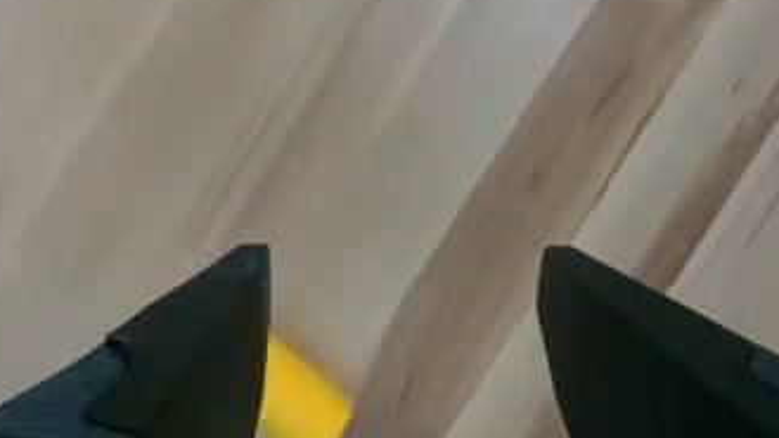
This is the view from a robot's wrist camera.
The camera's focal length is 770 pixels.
Query: What's the along-axis gap between the gripper tips and the yellow block at (304,415)?
A. 12 cm B. 20 cm
Result: A.
Query: What lateral and vertical jog brings the TCP onto the line toward the yellow block at (304,415)?
A. right 3 cm, down 12 cm B. left 3 cm, down 12 cm C. right 3 cm, up 12 cm D. left 3 cm, up 12 cm
Result: B.
